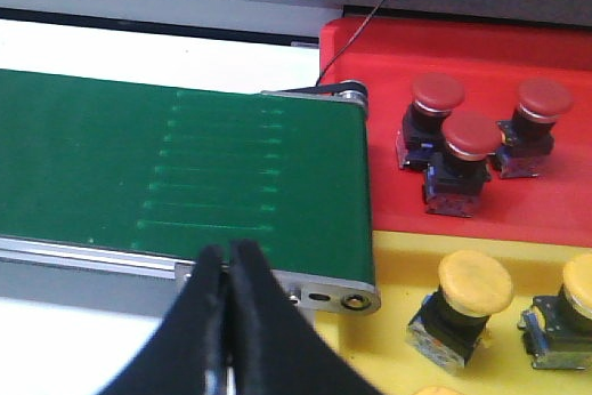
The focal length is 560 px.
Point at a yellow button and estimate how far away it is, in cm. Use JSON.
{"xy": [577, 269], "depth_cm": 30.1}
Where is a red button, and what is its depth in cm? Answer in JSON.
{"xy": [440, 93], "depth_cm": 40.8}
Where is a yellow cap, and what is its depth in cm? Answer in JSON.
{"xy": [476, 284], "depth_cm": 29.3}
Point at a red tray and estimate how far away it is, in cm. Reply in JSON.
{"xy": [544, 209], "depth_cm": 42.5}
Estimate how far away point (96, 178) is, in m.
0.35
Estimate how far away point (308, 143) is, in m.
0.38
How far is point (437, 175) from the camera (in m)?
0.40
